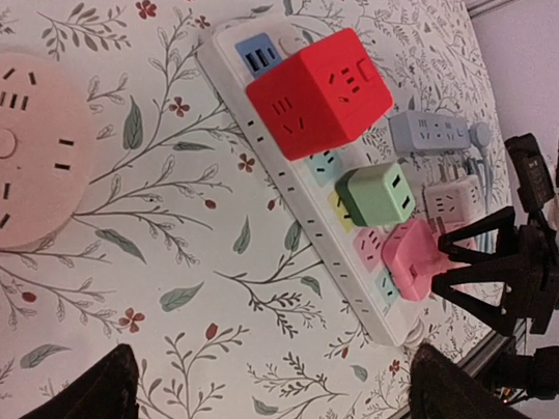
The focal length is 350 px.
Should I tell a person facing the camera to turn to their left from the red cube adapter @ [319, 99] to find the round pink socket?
No.

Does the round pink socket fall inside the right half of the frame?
No.

